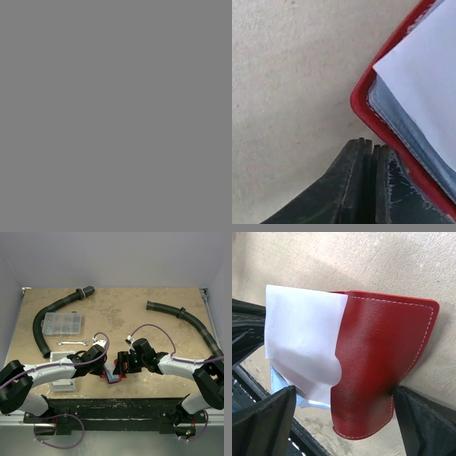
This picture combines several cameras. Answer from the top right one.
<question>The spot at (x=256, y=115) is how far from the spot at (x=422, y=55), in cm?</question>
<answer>roughly 7.0cm</answer>
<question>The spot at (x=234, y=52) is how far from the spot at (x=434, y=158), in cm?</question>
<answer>roughly 8.2cm</answer>
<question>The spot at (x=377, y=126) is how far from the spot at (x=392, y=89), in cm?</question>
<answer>roughly 1.9cm</answer>
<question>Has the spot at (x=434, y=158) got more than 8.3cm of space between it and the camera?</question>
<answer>yes</answer>
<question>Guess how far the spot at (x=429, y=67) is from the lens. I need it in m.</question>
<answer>roughly 0.133m</answer>
